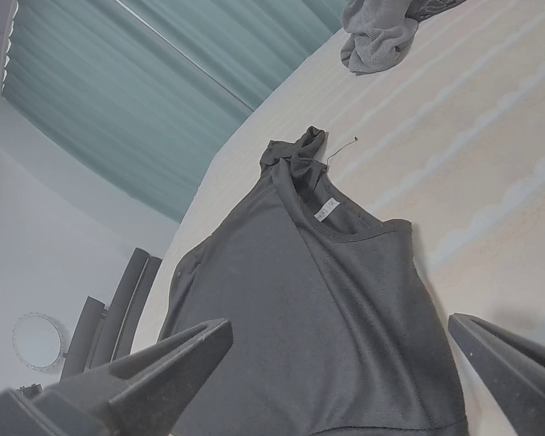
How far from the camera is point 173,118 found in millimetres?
1833

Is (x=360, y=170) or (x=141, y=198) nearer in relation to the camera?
(x=360, y=170)

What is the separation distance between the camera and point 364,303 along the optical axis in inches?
6.13

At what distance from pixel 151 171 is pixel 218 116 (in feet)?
3.143

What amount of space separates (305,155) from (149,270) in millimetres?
2492

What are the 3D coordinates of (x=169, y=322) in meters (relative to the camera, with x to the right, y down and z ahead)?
(-0.231, 0.225, 0.504)

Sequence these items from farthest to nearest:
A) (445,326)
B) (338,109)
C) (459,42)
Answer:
(338,109)
(459,42)
(445,326)

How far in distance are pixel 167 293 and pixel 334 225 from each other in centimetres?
65.0

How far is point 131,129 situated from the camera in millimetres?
1940

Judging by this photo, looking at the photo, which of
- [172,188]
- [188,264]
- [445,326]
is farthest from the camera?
[172,188]

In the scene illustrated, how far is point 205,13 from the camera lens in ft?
4.077

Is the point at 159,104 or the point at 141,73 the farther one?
the point at 159,104

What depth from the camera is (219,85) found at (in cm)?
159.7

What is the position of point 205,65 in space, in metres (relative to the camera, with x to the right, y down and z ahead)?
(-0.511, -1.035, 1.498)

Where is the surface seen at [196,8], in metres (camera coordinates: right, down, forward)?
(-0.569, -1.303, 1.219)

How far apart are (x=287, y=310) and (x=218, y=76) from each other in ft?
5.739

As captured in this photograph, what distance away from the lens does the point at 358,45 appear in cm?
34.0

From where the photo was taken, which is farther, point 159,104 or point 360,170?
point 159,104

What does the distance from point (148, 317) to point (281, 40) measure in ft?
5.336

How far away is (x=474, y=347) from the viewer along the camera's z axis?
2.27 inches

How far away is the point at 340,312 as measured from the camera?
17.7 cm

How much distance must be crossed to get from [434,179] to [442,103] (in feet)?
0.337

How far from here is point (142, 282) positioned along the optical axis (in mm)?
2273
